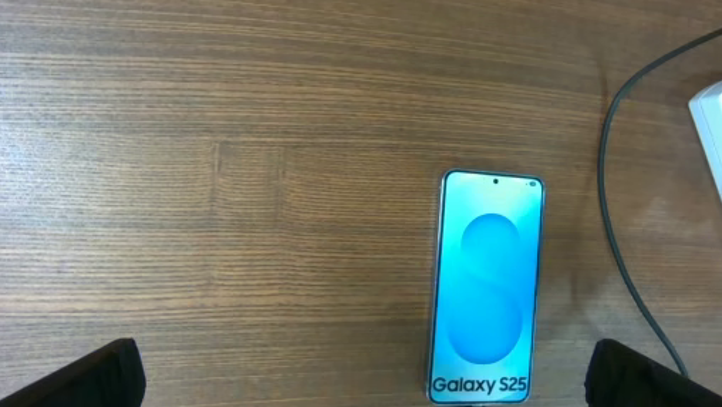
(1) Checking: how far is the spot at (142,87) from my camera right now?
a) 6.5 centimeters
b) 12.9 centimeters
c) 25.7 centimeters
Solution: c)
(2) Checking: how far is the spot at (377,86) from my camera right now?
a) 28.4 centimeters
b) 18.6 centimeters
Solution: a)
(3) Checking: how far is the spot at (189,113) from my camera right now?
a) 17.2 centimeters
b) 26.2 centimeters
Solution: b)
